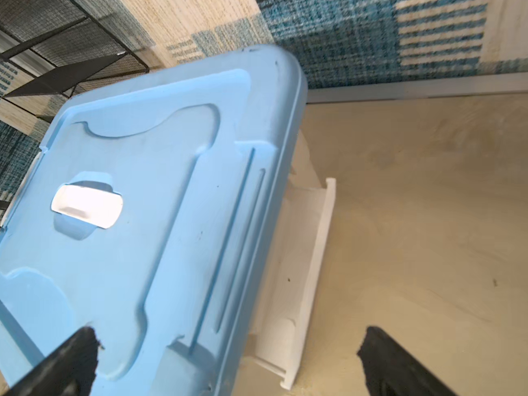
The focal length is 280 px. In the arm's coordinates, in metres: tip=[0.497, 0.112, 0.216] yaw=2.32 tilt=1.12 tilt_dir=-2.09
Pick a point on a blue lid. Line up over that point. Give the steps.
Blue lid: at (181, 138)
Going straight down, the gripper lands at: (349, 362)
Offset right in the picture ≈ -0.040 m
Offset up in the picture ≈ 0.115 m
Picture right, in the arm's axes = (cos(yaw), sin(yaw)) = (cos(2.32), sin(2.32)) = (-0.681, 0.732)
Picture up, in the arm's axes = (-sin(yaw), cos(yaw)) = (-0.732, -0.681)
Move = offset right × picture right + offset up × picture up = -0.040 × (-0.681, 0.732) + 0.115 × (-0.732, -0.681) = (-0.057, -0.108) m
Goal = tip + move = (0.497, 0.112) + (-0.057, -0.108) = (0.440, 0.004) m
Length of the move = √((-0.057)² + (-0.108)²) = 0.122 m
Lined up already (within 0.02 m)? 0.122 ≥ 0.02, so no
